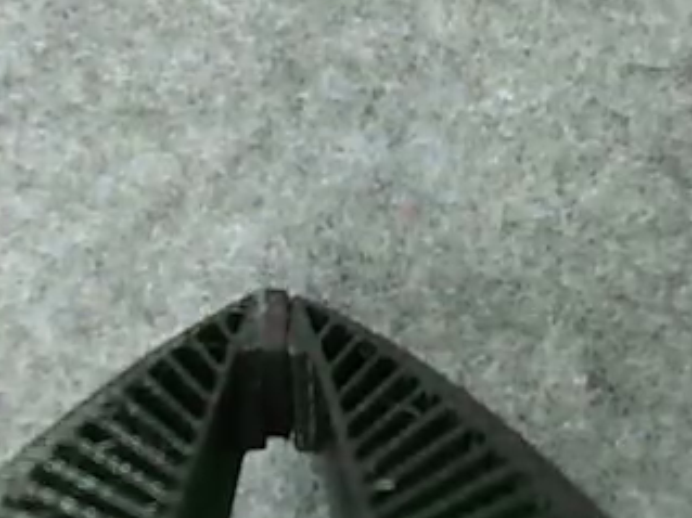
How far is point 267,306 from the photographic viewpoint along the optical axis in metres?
0.12

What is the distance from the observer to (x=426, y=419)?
0.10m

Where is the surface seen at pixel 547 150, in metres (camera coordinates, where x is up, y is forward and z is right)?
(0.015, 0.135, 0.028)

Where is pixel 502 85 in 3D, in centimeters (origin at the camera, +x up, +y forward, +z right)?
(2.4, 13.5, 2.2)

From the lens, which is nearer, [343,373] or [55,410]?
[343,373]

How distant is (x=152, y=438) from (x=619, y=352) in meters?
0.07

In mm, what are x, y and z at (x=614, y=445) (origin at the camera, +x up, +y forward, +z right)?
(-24, 134, 36)

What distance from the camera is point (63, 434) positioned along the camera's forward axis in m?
0.10

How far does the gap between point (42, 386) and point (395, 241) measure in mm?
52

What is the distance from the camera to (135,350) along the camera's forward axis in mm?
137

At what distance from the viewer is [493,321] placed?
0.14 meters

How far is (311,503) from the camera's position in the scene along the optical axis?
0.14 meters

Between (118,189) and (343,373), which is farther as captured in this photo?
(118,189)

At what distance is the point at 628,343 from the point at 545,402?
0.53 inches

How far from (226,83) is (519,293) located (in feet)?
0.16

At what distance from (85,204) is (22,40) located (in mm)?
25

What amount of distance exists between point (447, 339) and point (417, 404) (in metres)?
0.03

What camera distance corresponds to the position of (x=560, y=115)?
0.14 m

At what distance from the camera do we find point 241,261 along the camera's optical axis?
0.14 m

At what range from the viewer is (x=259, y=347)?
0.12 metres

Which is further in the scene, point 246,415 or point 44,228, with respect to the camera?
point 44,228
